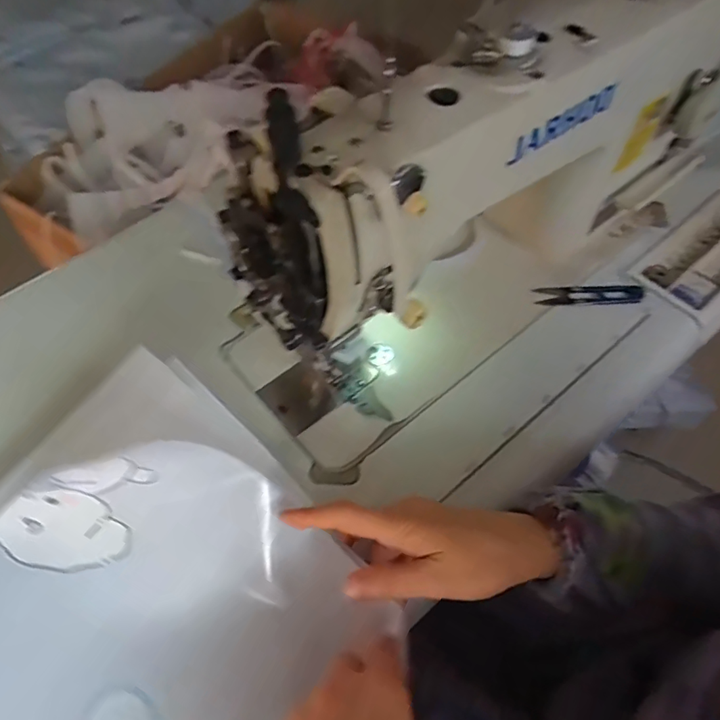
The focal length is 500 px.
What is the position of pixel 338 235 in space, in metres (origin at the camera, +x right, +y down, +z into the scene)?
(-0.013, -0.072, 0.302)

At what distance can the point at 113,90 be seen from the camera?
90.5cm

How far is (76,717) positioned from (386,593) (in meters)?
0.229

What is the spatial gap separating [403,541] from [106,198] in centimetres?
68.7

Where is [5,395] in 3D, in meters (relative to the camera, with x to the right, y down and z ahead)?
(-0.400, 0.041, 0.551)

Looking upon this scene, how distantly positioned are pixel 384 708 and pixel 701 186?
2.054 ft

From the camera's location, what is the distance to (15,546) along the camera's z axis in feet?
1.161

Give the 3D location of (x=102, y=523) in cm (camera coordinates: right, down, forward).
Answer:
(-19.0, 12.1, 35.5)

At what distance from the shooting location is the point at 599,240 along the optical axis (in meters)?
0.558

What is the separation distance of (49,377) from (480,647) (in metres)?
0.582

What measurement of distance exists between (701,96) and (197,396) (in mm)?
487

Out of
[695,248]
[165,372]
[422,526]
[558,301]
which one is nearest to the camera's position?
[422,526]

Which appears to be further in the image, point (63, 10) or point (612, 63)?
point (63, 10)

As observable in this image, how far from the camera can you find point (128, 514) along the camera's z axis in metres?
0.355

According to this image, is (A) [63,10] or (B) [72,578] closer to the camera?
(B) [72,578]

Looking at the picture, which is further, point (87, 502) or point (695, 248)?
point (695, 248)

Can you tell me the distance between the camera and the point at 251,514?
0.353m

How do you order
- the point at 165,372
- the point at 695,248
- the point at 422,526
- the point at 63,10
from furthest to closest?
the point at 63,10, the point at 695,248, the point at 165,372, the point at 422,526

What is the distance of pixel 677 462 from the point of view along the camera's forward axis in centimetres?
117.9

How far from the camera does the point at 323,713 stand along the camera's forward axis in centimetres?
24.6

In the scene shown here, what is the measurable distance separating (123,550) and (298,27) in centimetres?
123.4

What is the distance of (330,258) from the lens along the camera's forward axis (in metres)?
0.315

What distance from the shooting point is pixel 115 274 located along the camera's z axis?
22.48 inches
